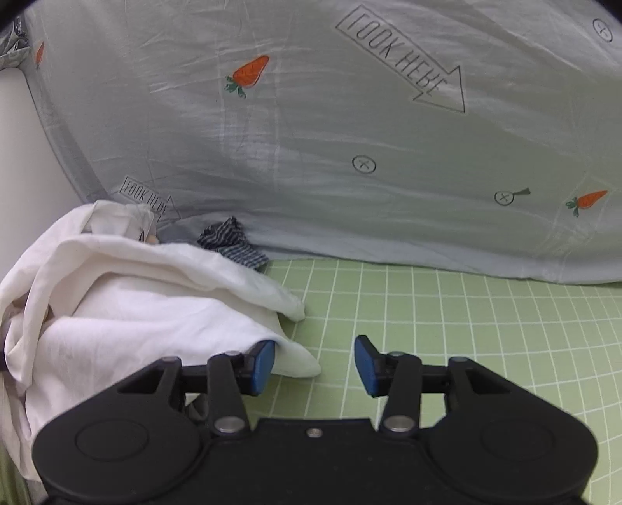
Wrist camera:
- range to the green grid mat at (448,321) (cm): 34.6
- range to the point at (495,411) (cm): 5.3
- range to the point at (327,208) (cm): 40.9
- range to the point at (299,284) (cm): 43.4
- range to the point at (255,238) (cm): 48.9
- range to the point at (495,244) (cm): 36.4
